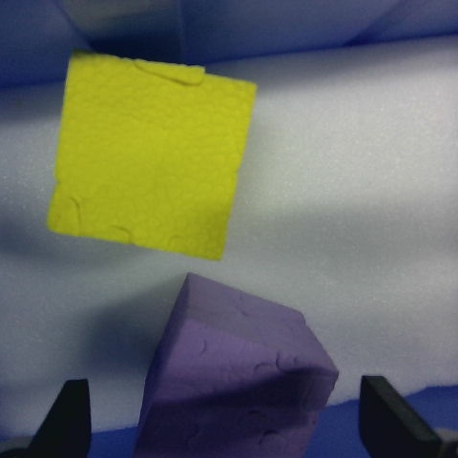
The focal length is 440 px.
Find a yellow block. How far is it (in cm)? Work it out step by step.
Pixel: (151, 157)
Edges: (133, 244), (165, 64)
Size in pixels = √((165 − 133)² + (244 − 64)²) = 183 px
True size ≈ 5.9 cm
Depth = focal length × true size ÷ size in pixels = 440 × 5.9 ÷ 183 = 14.2 cm
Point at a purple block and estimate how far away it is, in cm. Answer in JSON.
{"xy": [241, 373], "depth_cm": 15.7}
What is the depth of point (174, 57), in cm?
17.1
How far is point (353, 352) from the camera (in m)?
0.22
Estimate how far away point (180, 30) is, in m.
0.14
